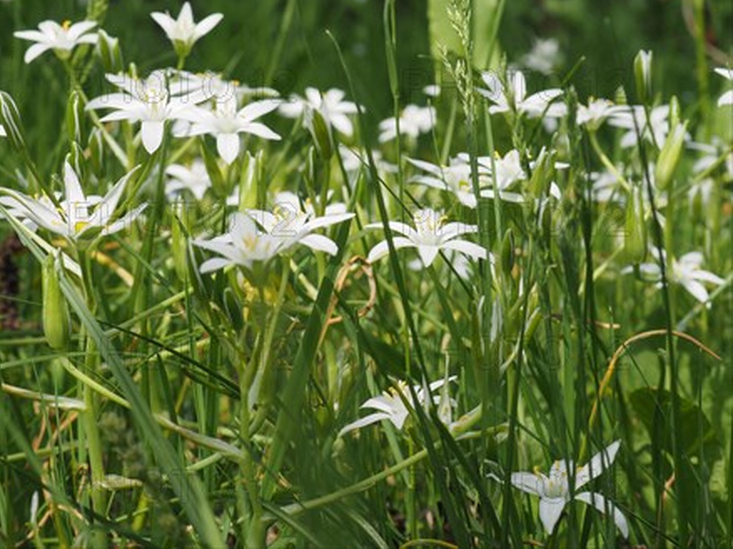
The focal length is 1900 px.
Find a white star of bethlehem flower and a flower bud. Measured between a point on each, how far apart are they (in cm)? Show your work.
White star of bethlehem flower: pixel (72, 209), depth ≈ 53.0 cm
Flower bud: pixel (54, 304), depth ≈ 50.7 cm
Gap across the image ≈ 2.5 cm
Depth gap = 53.0 − 50.7 = 2.3 cm
Straight-line distance = √(gap across the image² + depth gap²) = √(2.5² + 2.3²) = 3.4 cm
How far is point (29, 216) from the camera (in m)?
0.519
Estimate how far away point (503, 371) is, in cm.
51.9
